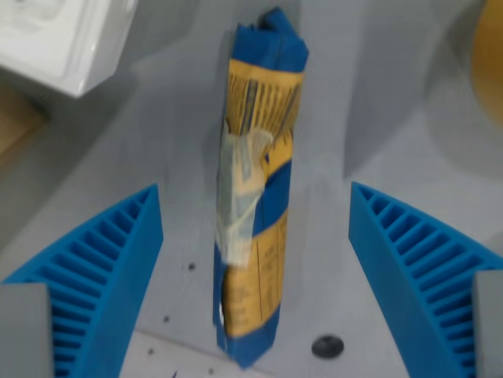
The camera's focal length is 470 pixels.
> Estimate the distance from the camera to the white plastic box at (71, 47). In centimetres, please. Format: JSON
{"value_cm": 14.8}
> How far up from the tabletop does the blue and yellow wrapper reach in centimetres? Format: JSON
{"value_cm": 3.8}
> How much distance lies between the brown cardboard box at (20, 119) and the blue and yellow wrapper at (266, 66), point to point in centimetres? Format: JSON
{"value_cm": 9.8}
